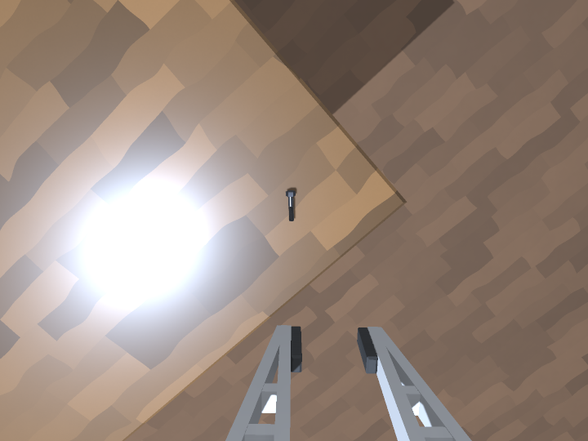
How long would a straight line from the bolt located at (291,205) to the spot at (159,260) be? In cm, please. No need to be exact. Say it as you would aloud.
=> Eight centimetres.
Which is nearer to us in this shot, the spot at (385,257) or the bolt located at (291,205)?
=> The bolt located at (291,205).
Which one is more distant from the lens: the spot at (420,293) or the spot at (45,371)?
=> The spot at (420,293).
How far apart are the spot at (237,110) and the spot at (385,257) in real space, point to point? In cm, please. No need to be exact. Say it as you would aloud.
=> Eighty-three centimetres.
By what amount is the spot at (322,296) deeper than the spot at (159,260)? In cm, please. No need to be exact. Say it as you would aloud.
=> Seventy-eight centimetres.
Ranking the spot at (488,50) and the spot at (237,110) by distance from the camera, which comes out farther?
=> The spot at (488,50).
